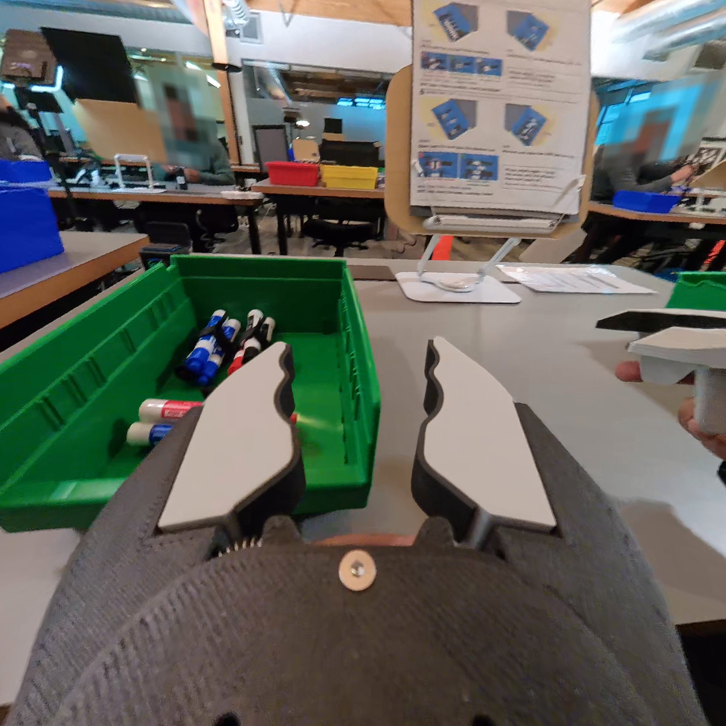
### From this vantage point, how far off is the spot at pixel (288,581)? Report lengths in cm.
4.9 centimeters

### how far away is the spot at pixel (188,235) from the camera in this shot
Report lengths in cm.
59.0 centimeters

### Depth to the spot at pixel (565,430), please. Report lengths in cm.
29.9 centimeters

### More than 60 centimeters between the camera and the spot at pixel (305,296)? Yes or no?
No

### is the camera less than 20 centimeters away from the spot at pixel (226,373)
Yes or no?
No

